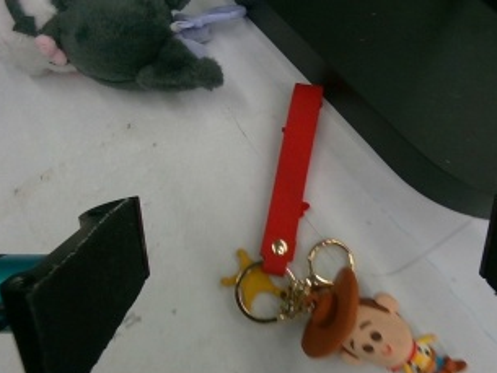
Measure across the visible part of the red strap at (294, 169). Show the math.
Actual span ≈ 10.3 cm
Endpoints: (274, 274), (311, 87)
Span in the image = √((311 - 274)² + (274 - 87)²) = 191 px
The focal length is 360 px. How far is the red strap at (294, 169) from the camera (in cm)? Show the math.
Distance from the camera = focal length × actual span / span in the image = 360 × 10.3 / 191 = 19.4 cm
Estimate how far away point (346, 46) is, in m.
0.221
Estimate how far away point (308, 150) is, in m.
0.185
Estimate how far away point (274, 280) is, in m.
0.174
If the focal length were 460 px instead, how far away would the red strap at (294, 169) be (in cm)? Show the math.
Distance from the camera = focal length × actual span / span in the image = 460 × 10.3 / 191 = 24.8 cm
